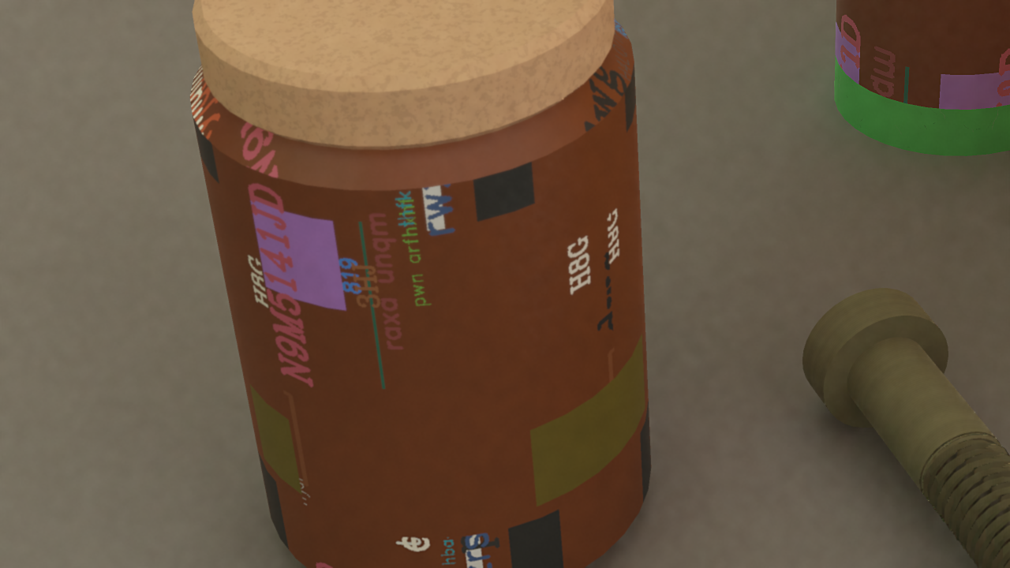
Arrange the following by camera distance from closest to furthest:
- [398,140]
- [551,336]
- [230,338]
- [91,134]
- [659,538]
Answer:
[398,140]
[551,336]
[659,538]
[230,338]
[91,134]

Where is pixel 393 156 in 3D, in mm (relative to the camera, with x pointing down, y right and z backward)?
(-23, -20, -345)

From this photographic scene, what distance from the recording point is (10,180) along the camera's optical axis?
22.36 inches

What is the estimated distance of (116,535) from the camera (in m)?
0.438

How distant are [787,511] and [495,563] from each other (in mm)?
71

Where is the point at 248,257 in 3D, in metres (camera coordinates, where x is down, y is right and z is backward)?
(-0.005, -0.049, -0.370)

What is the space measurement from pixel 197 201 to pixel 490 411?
0.201m

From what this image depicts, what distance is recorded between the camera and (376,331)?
14.28 inches

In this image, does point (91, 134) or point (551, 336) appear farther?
point (91, 134)

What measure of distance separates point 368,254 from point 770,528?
0.124m

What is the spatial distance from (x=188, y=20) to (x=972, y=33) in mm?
262

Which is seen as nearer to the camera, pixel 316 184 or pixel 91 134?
pixel 316 184

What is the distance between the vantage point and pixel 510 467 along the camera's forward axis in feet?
1.260

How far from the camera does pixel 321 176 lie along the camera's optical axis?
0.347 meters

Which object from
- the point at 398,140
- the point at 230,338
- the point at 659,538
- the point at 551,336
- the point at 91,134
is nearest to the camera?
the point at 398,140

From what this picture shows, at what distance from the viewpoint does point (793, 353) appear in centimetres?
47.4

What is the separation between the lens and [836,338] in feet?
1.425

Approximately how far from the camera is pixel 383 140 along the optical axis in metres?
0.342

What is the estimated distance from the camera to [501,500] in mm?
388

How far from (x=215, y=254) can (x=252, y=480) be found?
0.097 meters

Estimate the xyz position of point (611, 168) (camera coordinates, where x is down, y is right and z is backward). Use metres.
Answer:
(-0.022, 0.020, -0.367)

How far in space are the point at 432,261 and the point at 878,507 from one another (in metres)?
0.132

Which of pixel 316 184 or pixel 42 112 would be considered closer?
pixel 316 184
